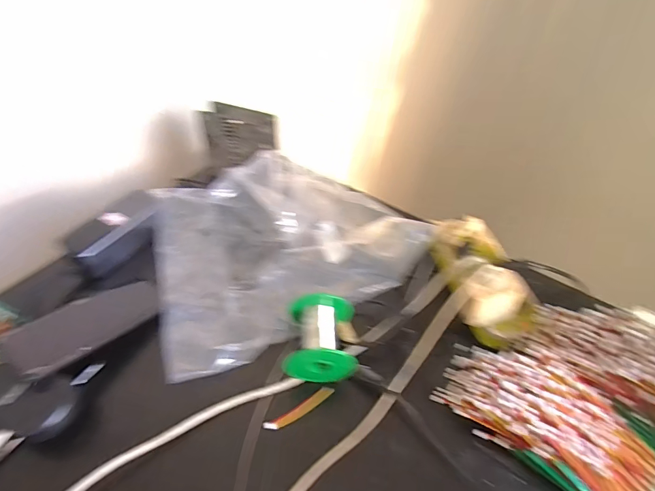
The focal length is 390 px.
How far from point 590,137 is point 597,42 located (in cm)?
18.1

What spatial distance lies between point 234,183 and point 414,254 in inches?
10.75

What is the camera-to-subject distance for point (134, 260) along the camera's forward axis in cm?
52.9

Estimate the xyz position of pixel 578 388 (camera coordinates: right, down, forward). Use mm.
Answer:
(244, 140, 376)

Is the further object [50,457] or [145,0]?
[145,0]

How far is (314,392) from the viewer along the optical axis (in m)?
0.419

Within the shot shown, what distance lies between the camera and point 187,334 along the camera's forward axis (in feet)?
1.423

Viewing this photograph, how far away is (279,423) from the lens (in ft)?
1.293

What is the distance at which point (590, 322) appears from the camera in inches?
16.48

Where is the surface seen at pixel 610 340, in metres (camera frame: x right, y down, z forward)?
(0.290, 0.097, 0.396)

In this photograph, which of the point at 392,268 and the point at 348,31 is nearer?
the point at 392,268

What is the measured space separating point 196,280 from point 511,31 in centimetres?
85.4

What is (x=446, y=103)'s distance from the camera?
3.229 ft

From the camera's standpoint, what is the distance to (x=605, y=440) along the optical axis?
1.170 ft

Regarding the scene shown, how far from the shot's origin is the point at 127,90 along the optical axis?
1492mm

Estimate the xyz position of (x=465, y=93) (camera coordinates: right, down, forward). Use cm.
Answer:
(34.1, -37.5, 95.4)

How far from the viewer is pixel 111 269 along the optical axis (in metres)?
0.503

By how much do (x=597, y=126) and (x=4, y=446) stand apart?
3.399ft

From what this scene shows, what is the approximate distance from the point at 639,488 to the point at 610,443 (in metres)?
0.056

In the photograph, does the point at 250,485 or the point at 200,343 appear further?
the point at 200,343

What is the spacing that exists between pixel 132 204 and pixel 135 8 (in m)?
1.101

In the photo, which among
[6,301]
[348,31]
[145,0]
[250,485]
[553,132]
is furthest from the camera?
[348,31]

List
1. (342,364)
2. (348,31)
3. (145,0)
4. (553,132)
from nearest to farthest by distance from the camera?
(342,364), (553,132), (145,0), (348,31)
